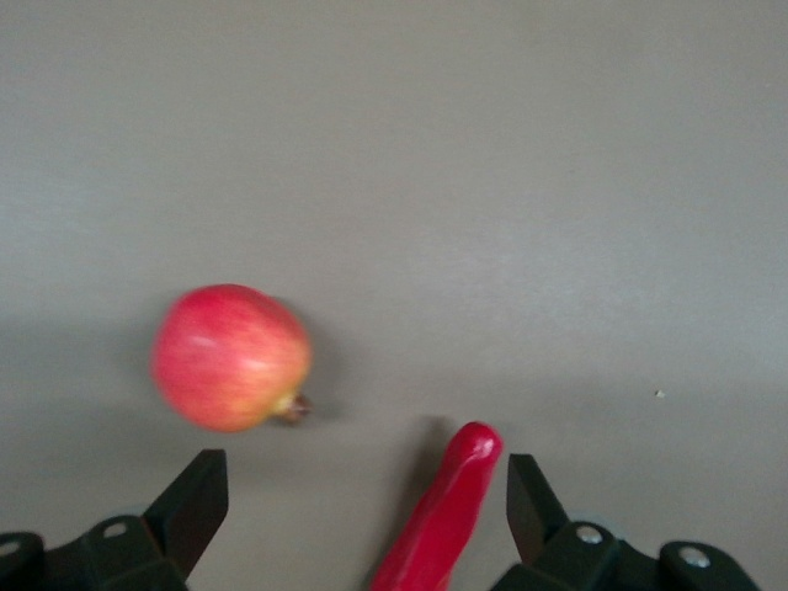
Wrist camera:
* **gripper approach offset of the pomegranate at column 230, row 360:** 2.2 in
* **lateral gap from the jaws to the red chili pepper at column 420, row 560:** right 0.9 in
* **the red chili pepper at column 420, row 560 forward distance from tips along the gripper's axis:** 3.5 in
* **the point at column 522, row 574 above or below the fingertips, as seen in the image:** below
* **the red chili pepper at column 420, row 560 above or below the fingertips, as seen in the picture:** below
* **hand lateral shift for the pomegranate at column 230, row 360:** left 2.6 in
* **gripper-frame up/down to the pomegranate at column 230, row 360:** up 1.2 in
